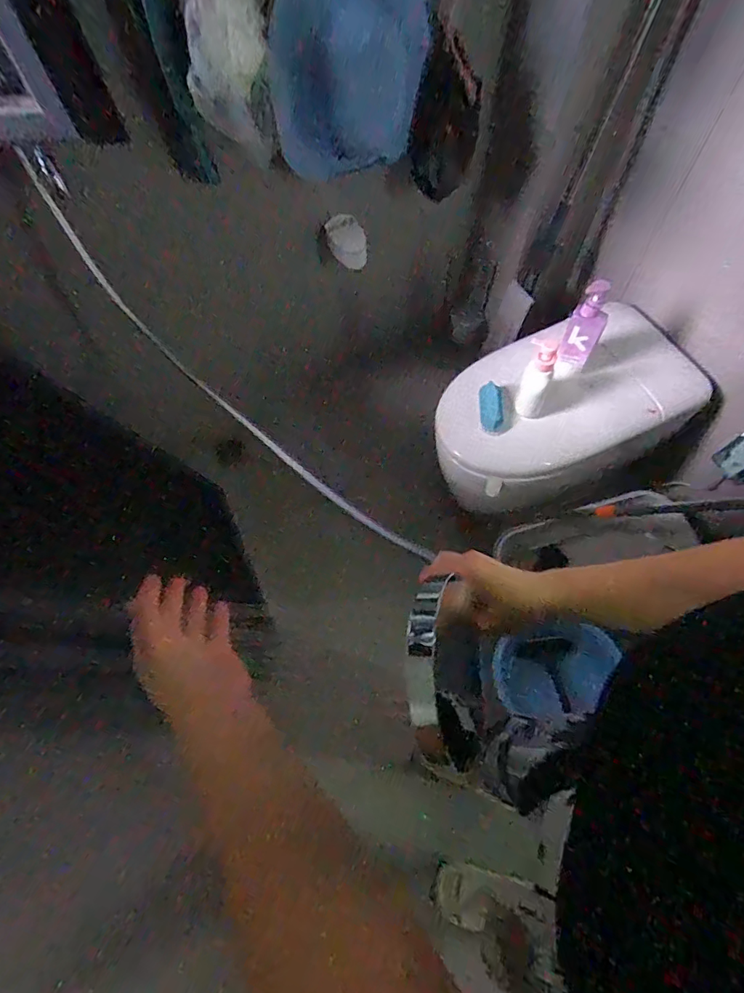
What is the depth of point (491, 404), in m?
1.17
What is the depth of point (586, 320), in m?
1.09
